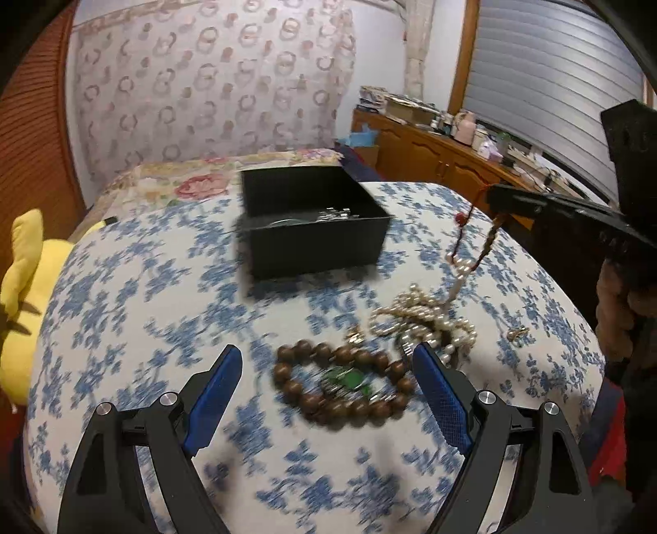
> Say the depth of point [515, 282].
About 0.9 feet.
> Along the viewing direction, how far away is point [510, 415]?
About 0.2 feet.
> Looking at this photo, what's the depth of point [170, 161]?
About 5.1 feet.
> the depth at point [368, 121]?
About 6.0 feet.
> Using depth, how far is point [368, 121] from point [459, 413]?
About 7.4 feet.
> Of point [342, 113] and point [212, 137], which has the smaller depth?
Point [212, 137].
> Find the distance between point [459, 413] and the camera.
About 0.2 feet.
